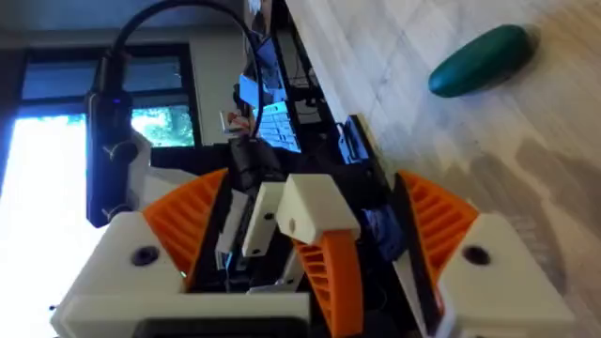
What's the range from the camera to the dark-green vegetable at (x=481, y=61)? In m, please.
=> The dark-green vegetable at (x=481, y=61) lies at roughly 0.235 meters from the camera.
Does the dark-green vegetable at (x=481, y=61) have a width larger than 0.07 meters? Reply YES or NO.
=> NO
I need the length of the dark-green vegetable at (x=481, y=61). In m, please.
=> Based on the photo, the length of the dark-green vegetable at (x=481, y=61) is estimated at 0.075 meters.
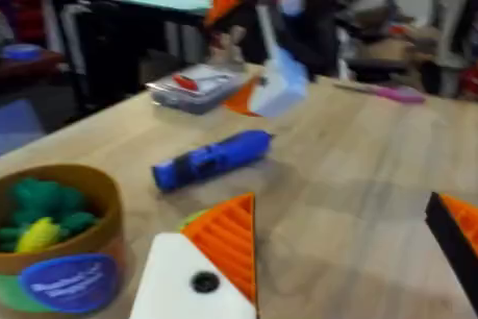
What's the range from the camera to the bucket at (x=41, y=245)? In m, please.
=> The bucket at (x=41, y=245) lies at roughly 0.304 meters from the camera.
Does the screwdriver at (x=211, y=160) have a width larger than 0.08 meters? Reply YES or NO.
=> NO
